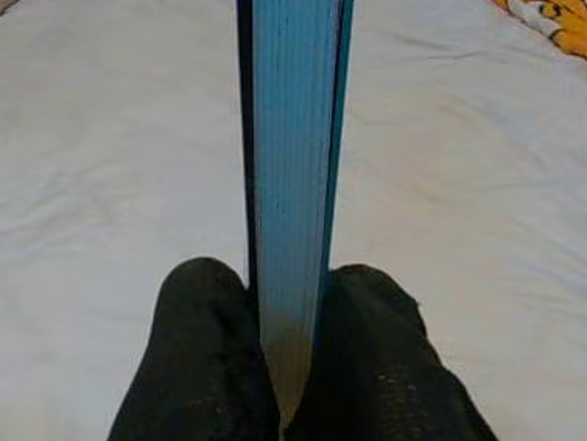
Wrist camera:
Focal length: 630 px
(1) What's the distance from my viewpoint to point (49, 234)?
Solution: It's about 43.2 centimeters away.
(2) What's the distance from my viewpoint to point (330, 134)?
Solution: It's about 7.2 centimeters away.
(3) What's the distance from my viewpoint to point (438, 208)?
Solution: It's about 46.2 centimeters away.
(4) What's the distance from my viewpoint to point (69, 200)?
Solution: It's about 47.0 centimeters away.
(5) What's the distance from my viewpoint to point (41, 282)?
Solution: It's about 38.8 centimeters away.
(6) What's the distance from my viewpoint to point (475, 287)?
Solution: It's about 39.0 centimeters away.
